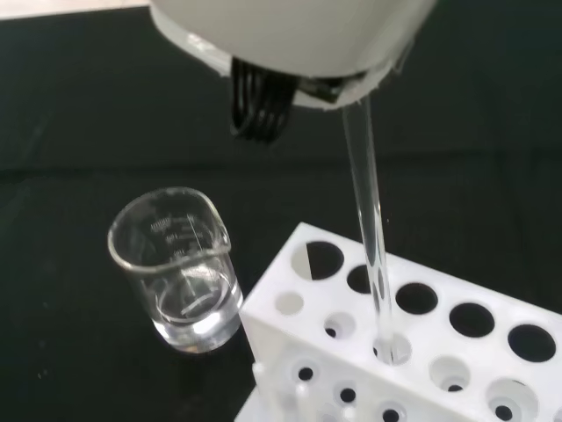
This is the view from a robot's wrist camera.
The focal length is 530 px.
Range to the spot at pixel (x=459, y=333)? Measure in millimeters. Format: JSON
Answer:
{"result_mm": 280}
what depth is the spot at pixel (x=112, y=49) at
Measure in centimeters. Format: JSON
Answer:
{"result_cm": 67.9}
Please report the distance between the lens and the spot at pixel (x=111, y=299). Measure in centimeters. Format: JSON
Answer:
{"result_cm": 41.8}
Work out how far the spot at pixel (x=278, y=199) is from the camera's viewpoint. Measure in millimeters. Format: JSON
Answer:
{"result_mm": 465}
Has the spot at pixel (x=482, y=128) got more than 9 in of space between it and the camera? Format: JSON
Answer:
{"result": true}
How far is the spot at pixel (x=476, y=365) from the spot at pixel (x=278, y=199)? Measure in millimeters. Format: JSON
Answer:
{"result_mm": 247}
